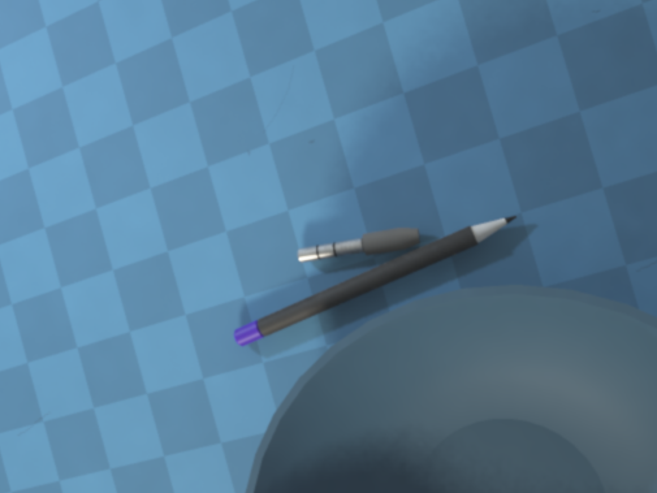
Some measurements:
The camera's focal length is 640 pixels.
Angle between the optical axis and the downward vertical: 15 deg
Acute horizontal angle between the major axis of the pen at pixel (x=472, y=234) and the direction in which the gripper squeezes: 24 deg
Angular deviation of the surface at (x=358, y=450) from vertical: 51 deg
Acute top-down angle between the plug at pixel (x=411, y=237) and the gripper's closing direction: 9 deg
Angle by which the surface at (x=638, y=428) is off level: 34 deg
